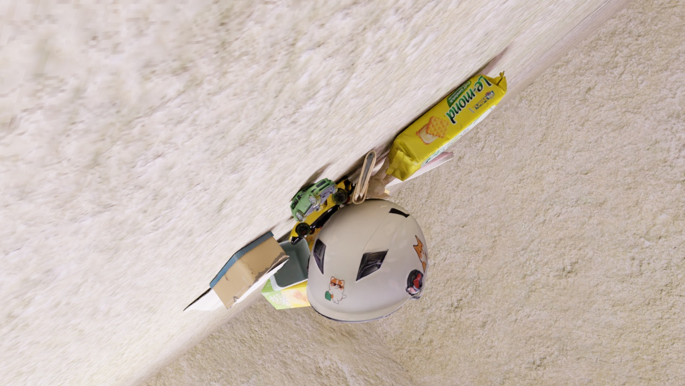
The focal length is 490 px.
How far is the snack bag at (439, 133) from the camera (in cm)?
90.2
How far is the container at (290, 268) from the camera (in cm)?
105.4
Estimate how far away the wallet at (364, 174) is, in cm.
85.2
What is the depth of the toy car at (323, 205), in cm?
86.6
